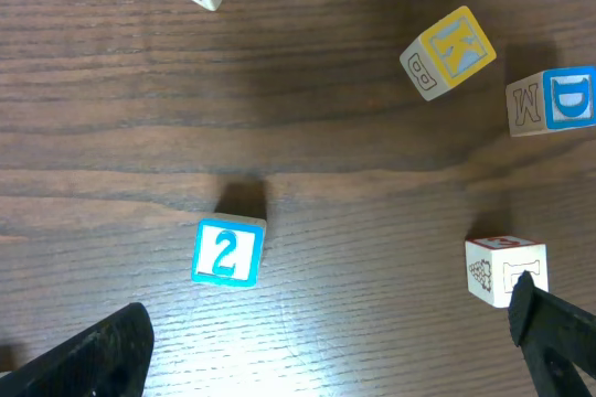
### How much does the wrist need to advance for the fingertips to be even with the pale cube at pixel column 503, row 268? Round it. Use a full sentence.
The axial distance from the jaws to the pale cube at pixel column 503, row 268 is 3 inches.

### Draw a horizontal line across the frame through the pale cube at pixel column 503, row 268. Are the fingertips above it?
No.

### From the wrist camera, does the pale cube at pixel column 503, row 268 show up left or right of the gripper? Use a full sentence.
The lateral correction needed for the pale cube at pixel column 503, row 268 is to the right.

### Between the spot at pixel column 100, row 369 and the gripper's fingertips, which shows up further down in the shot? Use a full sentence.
In the shot, the spot at pixel column 100, row 369 appears further down.

